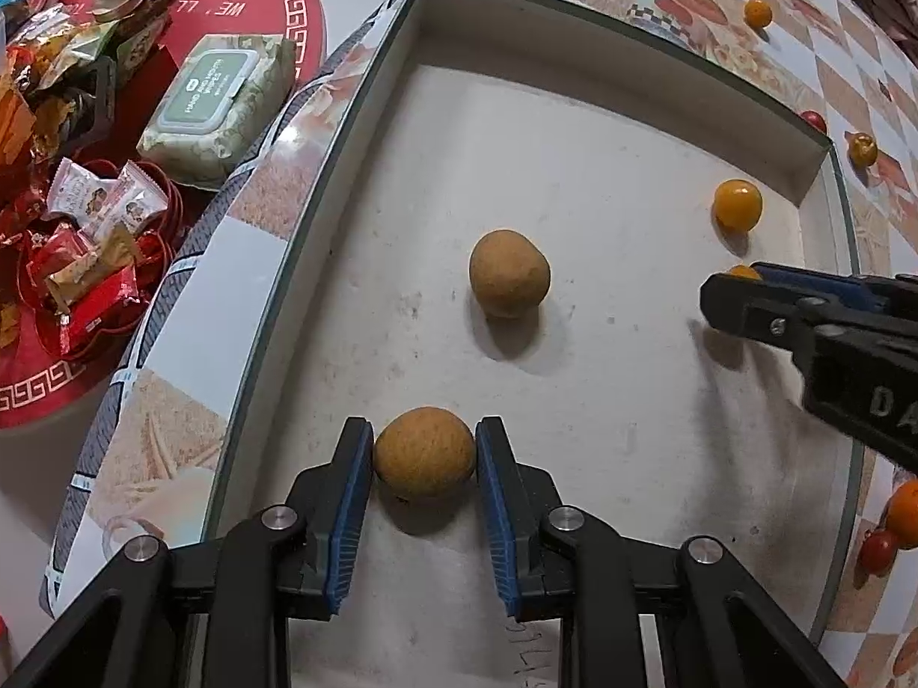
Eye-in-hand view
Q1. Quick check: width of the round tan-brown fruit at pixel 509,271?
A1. Maybe 0.9 inches.

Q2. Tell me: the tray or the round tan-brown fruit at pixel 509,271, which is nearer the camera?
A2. The round tan-brown fruit is nearer.

